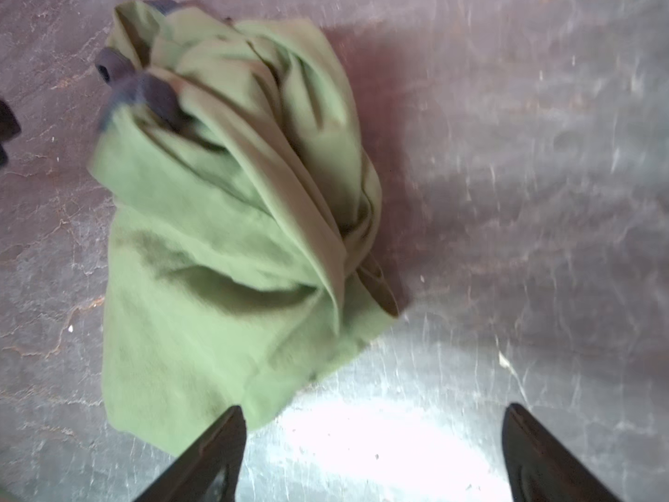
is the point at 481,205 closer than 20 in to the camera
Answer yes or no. yes
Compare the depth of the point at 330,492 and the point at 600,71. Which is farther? the point at 330,492
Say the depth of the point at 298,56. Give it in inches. about 6.3 in
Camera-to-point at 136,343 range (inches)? about 8.4 in
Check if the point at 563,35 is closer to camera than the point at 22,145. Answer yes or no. yes
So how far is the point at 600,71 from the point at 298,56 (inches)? about 6.7 in
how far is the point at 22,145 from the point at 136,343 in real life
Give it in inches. about 14.6 in
